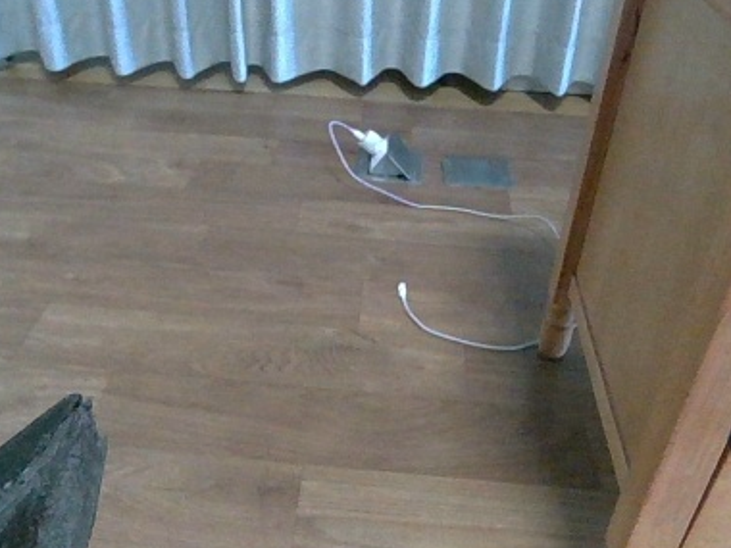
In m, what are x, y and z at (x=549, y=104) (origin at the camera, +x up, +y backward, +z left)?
(0.410, -1.876, -0.443)

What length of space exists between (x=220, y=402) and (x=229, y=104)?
100.7cm

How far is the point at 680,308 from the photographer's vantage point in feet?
1.787

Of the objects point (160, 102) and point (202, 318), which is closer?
point (202, 318)

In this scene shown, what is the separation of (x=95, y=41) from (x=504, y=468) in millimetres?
1454

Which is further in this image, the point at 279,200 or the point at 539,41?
the point at 539,41

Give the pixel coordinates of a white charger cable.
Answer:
(422, 206)

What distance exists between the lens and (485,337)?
1048mm

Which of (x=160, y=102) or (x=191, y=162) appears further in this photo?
(x=160, y=102)

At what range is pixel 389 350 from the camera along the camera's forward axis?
1014 millimetres

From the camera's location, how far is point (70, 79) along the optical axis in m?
1.847

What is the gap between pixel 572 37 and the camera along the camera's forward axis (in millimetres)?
1811

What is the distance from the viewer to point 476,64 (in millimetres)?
1877

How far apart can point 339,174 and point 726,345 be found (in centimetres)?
105.0

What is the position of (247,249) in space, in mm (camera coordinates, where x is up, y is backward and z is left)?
(40, -1212, 188)

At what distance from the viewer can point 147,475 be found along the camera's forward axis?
814mm

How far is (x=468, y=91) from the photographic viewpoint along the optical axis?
6.304ft

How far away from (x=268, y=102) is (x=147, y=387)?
988mm
